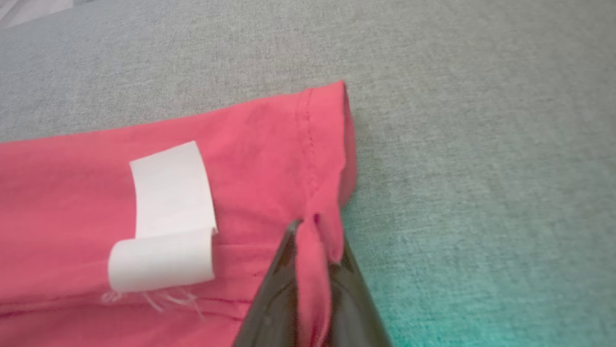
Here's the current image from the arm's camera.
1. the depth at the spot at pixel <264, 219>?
Maybe 0.102 m.
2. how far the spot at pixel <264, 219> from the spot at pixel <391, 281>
My estimate is 0.045 m.
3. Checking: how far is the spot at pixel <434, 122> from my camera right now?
Roughly 0.120 m from the viewpoint.
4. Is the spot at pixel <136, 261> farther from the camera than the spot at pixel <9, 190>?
no
